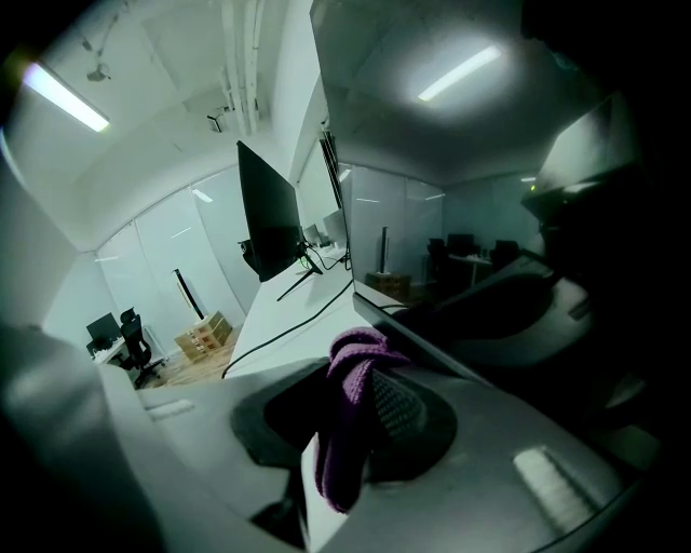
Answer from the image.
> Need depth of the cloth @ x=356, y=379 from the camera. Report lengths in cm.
8 cm.
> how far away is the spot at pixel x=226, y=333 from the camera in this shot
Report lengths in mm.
2204 mm.
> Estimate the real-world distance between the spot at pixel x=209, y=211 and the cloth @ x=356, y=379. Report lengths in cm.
314 cm.
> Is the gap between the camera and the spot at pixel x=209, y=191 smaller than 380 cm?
Yes.
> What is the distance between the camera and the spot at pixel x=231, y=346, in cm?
189 cm.
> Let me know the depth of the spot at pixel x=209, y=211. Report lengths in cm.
209 cm.
